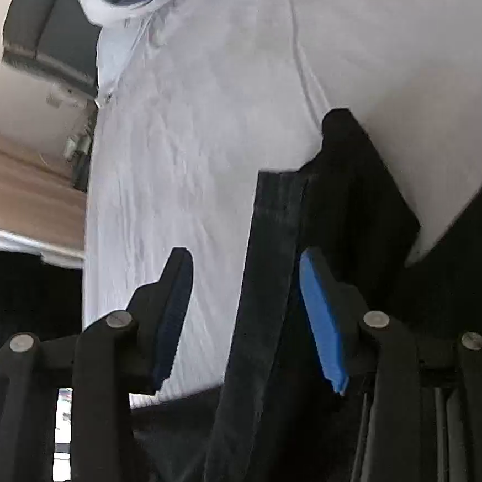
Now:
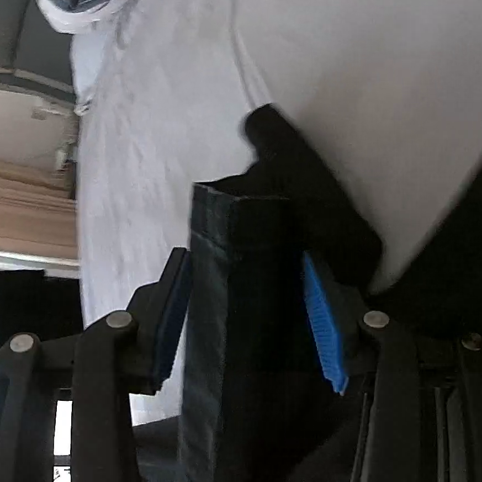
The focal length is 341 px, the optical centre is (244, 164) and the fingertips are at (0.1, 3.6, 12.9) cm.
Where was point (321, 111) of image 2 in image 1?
[381, 122]
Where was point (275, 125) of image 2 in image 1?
[350, 124]
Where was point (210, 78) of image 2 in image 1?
[268, 85]
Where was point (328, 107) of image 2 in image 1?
[388, 119]
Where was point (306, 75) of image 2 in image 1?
[367, 93]
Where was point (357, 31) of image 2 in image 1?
[415, 63]
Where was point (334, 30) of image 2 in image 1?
[395, 60]
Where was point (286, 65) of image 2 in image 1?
[349, 84]
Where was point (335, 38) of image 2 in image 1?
[395, 66]
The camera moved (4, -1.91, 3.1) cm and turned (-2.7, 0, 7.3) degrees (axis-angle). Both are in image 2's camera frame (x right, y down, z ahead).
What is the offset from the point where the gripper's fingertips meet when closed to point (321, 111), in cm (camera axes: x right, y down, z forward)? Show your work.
Same point in image 1: (381, 122)
Lens distortion: too large to triangulate
Depth ~ 15.9 cm
Right of the camera = (x - centre x) * depth / focal length = (321 - 244) * 15.9 / 341 = 3.6 cm
Down from the camera = (y - centre y) * depth / focal length = (111 - 164) * 15.9 / 341 = -2.5 cm
From the fingertips = (right, down, depth) - fingertips = (3.6, -2.5, 15.9) - (0.1, 3.6, 12.9) = (3.5, -6.1, 3.0) cm
If I closed now, would that point be between the fingertips? no
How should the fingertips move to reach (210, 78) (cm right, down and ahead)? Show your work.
Same point in image 1: (268, 85)
Lens distortion: small
With the camera's turn undone = (268, 85) rotated by (2.7, 0, -7.3) degrees = (257, 65)
Parallax in x = 257 - 210 = 47 px
Pixels from centre = 257 - 244 = 13 px
Depth = (focal length * move right - pixels from centre * move ahead) / parallax = (341 * 4 - 13 * 3.1) / 47 = (1364 - 40.3) / 47 = 1323.7 / 47 = 28.2 cm
Right of the camera ~ -2.9 cm
Down from the camera ~ -7.3 cm
From the fingertips = (right, down, depth) - fingertips = (-2.9, -7.3, 28.2) - (0.1, 3.6, 12.9) = (-3.0, -10.9, 15.3) cm
If I closed now, would that point be between the fingertips? no
